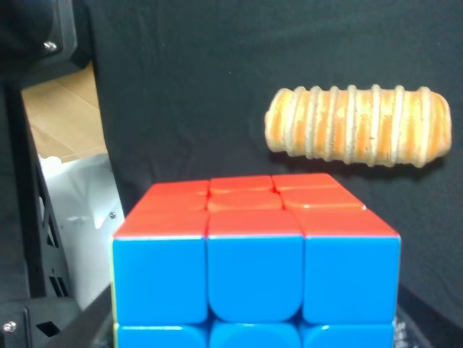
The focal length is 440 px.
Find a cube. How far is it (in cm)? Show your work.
Pixel: (255, 246)
Edge pixels: (255, 210), (255, 322)
Size in pixels = 322 − 210 = 112 px
True size ≈ 2.4 cm
Distance = focal length × true size ÷ size in pixels = 440 × 2.4 ÷ 112 = 9.4 cm
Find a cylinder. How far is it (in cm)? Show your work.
Pixel: (375, 126)
Edge pixels: (357, 161), (359, 90)
Size in pixels = √((359 − 357)² + (161 − 90)²) = 71 px
True size ≈ 5.8 cm
Distance = focal length × true size ÷ size in pixels = 440 × 5.8 ÷ 71 = 35.9 cm
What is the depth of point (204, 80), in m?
0.426
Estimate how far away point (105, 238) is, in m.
0.611
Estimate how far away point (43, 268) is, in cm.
49.2
